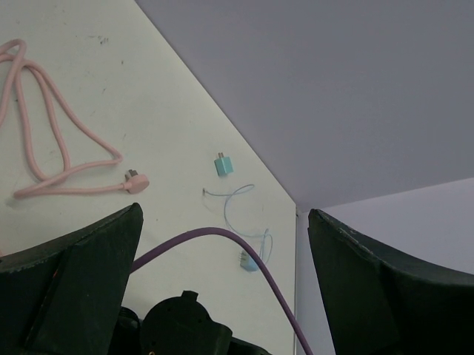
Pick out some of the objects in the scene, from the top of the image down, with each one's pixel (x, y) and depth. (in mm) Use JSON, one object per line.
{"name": "pink power cord", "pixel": [13, 51], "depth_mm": 395}
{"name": "light blue charger", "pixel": [224, 165], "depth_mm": 734}
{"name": "light blue cable", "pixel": [245, 188], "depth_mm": 841}

